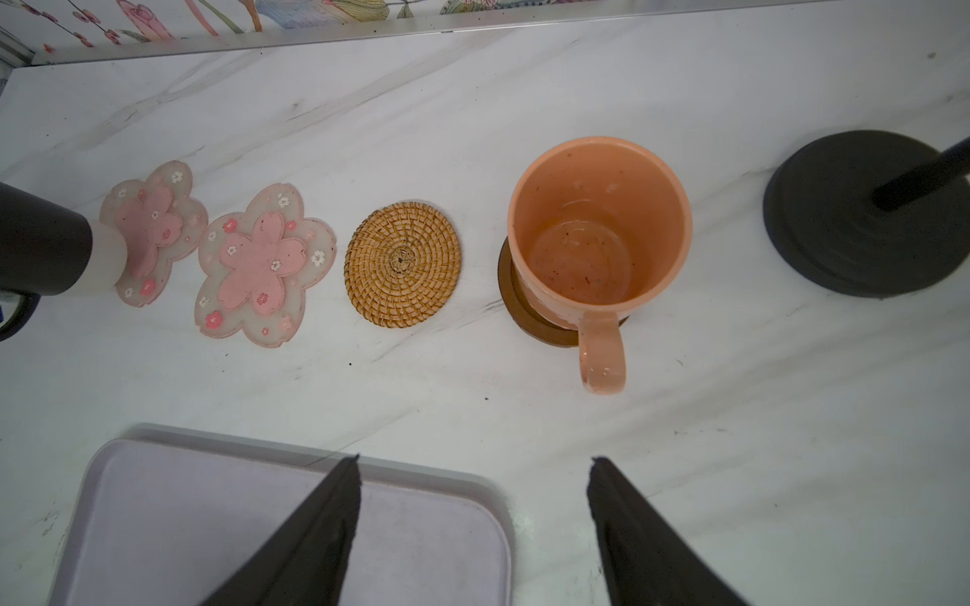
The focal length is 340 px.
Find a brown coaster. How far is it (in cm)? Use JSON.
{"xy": [402, 266], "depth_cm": 29.4}
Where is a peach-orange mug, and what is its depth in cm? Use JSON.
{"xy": [601, 207], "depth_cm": 23.2}
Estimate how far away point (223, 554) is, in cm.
27.0
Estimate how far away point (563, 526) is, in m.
0.232
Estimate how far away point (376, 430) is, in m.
0.271
